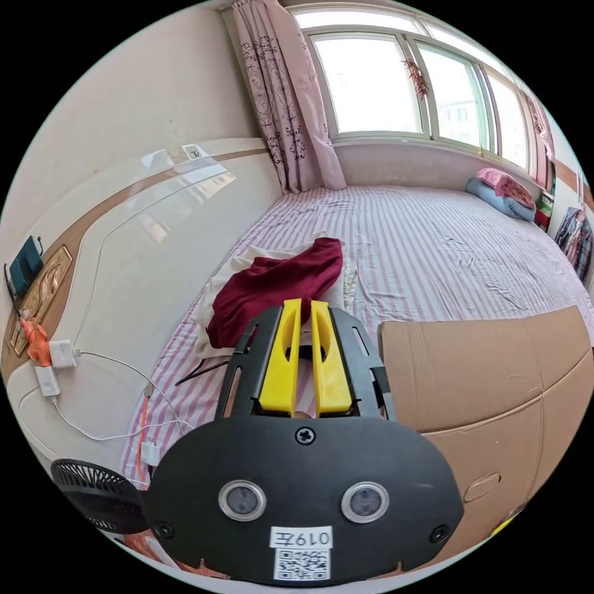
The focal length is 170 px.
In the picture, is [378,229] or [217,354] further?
[378,229]

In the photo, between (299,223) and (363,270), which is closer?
(363,270)

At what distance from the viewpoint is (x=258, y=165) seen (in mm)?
953

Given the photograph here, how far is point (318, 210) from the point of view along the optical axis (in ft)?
3.163

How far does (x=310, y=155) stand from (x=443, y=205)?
1.062m

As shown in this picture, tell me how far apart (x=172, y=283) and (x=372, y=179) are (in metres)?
1.635

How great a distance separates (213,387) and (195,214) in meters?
0.616

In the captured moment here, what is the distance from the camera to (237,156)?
771 millimetres

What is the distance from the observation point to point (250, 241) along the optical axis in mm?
805

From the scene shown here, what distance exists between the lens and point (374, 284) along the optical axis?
1.624ft

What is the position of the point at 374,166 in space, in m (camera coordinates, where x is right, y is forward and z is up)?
(0.637, 1.147, 1.152)

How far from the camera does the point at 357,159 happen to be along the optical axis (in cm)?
113.9

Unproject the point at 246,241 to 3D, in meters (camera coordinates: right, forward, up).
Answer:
(-0.262, 0.809, 0.295)

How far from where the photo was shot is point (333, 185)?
1236 millimetres

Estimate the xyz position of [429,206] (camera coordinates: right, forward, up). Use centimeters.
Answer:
(82.5, 83.0, 60.1)

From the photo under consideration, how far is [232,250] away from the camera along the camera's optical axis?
766mm

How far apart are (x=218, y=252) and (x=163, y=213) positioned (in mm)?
291

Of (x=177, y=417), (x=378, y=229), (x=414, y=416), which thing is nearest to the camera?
(x=414, y=416)

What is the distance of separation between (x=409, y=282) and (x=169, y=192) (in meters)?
0.872

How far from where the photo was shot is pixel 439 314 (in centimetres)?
37.2

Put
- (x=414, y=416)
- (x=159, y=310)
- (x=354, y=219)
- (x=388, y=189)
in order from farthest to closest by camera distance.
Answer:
(x=388, y=189) → (x=354, y=219) → (x=159, y=310) → (x=414, y=416)

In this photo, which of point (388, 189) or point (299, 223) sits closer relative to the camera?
point (299, 223)

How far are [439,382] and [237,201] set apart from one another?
41.86 inches
